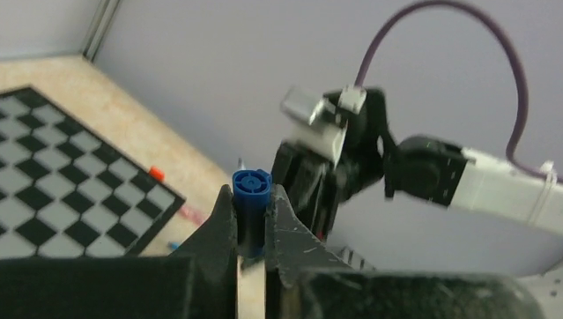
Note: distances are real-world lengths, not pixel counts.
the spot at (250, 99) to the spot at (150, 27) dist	27.4 cm.
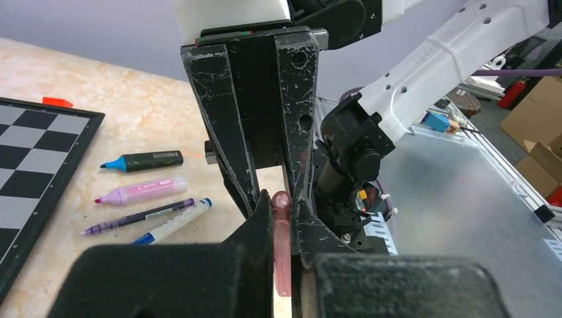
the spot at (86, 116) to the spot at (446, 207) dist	59.9 cm.
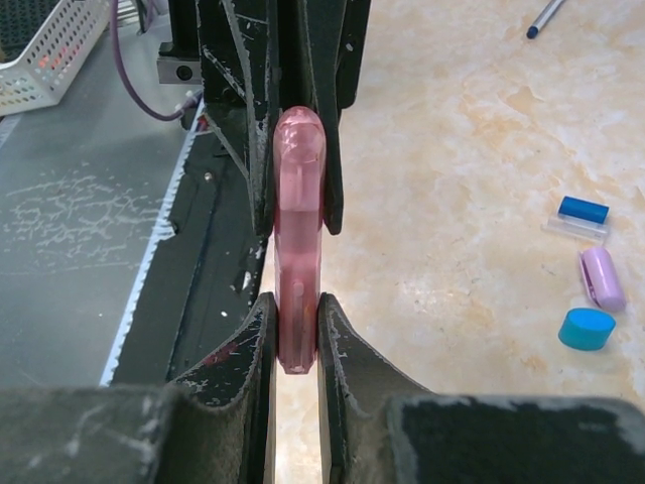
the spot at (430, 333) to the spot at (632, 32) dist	37.4 cm.
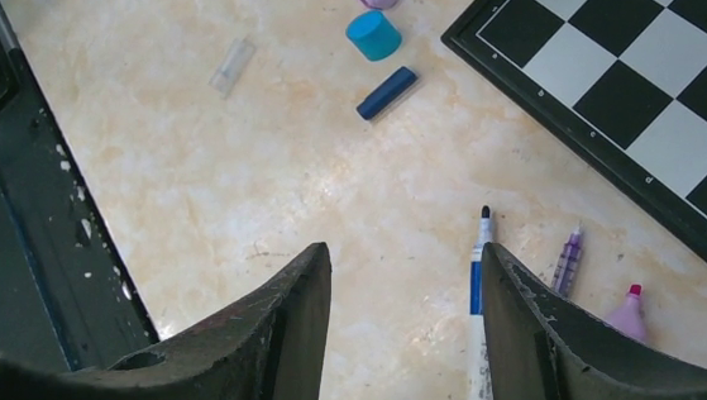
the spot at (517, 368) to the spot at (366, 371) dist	23.2 cm.
